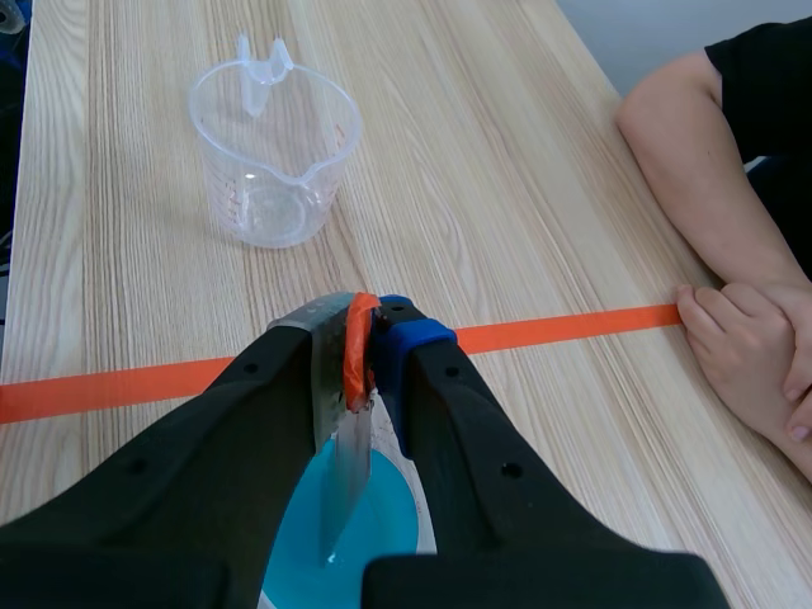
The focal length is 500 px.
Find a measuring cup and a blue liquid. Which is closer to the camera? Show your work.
Measuring cup: pixel (277, 126), depth ≈ 33.3 cm
Blue liquid: pixel (382, 527), depth ≈ 24.2 cm
Compare the depths: 24.2 < 33.3
Answer: blue liquid
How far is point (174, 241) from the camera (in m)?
0.311
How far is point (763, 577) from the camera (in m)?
0.319
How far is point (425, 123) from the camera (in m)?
0.455
